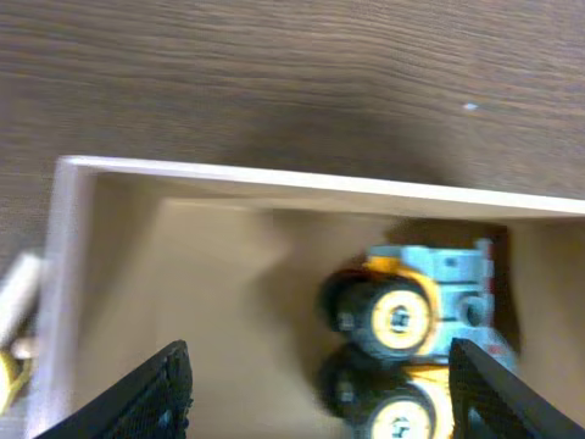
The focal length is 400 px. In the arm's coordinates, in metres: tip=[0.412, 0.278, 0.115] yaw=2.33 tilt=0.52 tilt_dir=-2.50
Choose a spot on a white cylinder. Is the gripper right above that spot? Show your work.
White cylinder: pixel (10, 305)
Going straight down, the gripper lands at: (295, 301)
Offset right in the image ≈ -0.143 m
Offset up in the image ≈ -0.001 m
Image right, in the arm's axes = (cos(yaw), sin(yaw)) = (cos(2.33), sin(2.33)) = (-0.688, 0.725)
Image up, in the arm's axes = (-sin(yaw), cos(yaw)) = (-0.725, -0.688)
Move = offset right × image right + offset up × image up = -0.143 × (-0.688, 0.725) + (-0.001) × (-0.725, -0.688) = (0.099, -0.103) m
Target = tip + move = (0.412, 0.278) + (0.099, -0.103) = (0.511, 0.175) m
Length of the move = √(0.099² + (-0.103)²) = 0.143 m
Lined up (within 0.02 m)? 0.143 ≥ 0.02, so no
